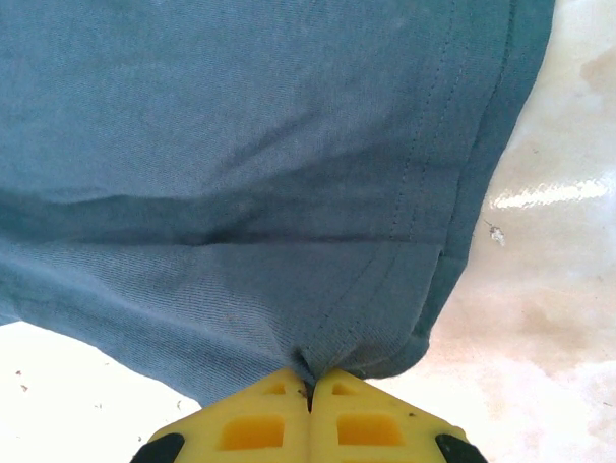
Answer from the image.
Input: Please tell me the depth of the spot at pixel x=401, y=312 as seen from the camera. A rough figure will do.
Output: Estimated at 11 cm.
Input: Along the viewing direction, how far away is the spot at pixel x=530, y=112? A rough figure will do.
Output: About 13 cm.
Input: Which is nearer to us in this shot, the spot at pixel x=569, y=175 or the spot at pixel x=189, y=373?
Output: I'd say the spot at pixel x=569, y=175.
